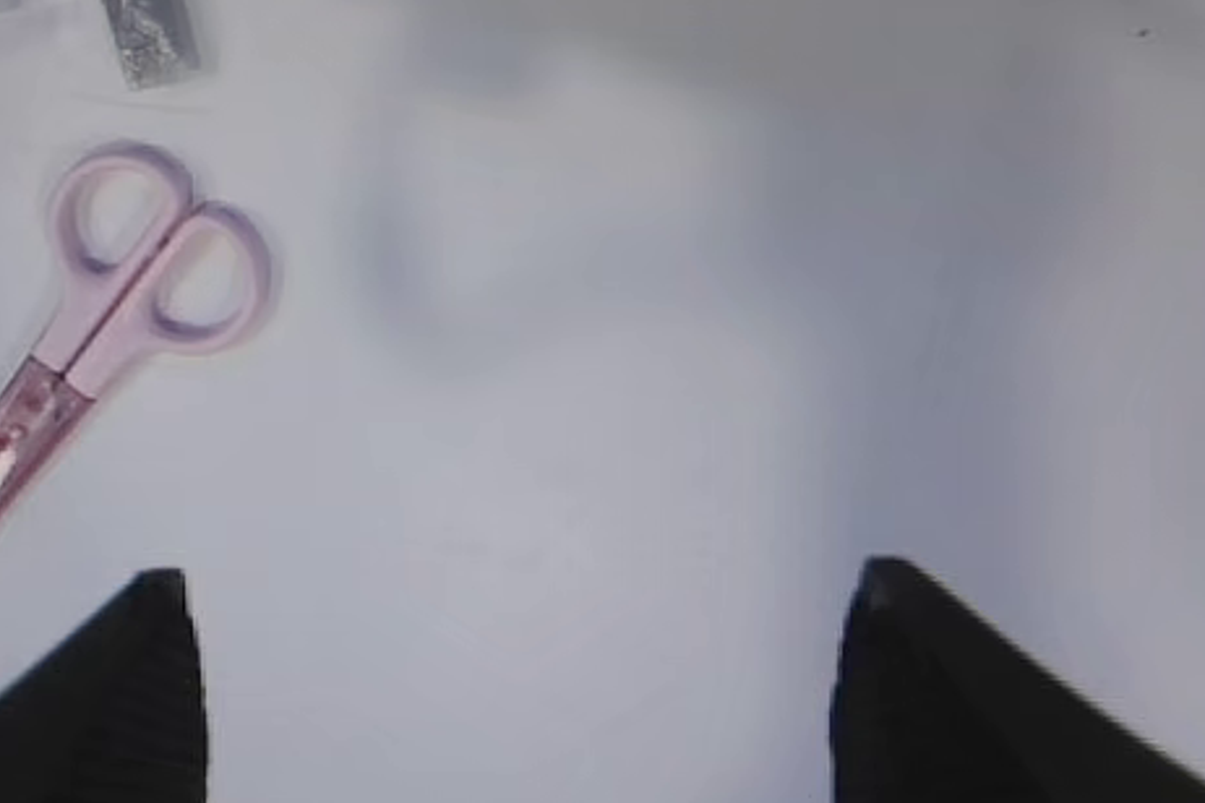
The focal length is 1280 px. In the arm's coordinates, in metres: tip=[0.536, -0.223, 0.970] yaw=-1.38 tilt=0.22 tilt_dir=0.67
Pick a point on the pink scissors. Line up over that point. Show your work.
Pink scissors: at (74, 355)
Spot straight below the gripper: (574, 265)
Gap right in the image ≈ -0.116 m
Gap up in the image ≈ -0.022 m
Image right, in the arm's axes = (cos(yaw), sin(yaw)) = (cos(-1.38), sin(-1.38)) = (0.190, -0.982)
Image up, in the arm's axes = (-sin(yaw), cos(yaw)) = (0.982, 0.190)
Move = gap right × image right + gap up × image up = -0.116 × (0.190, -0.982) + (-0.022) × (0.982, 0.190) = (-0.044, 0.110) m
Target = tip + move = (0.536, -0.223) + (-0.044, 0.110) = (0.492, -0.113) m
Length of the move = √((-0.044)² + 0.110²) = 0.118 m
Lined up to begin with (within 0.02 m)? 0.118 ≥ 0.02, so no
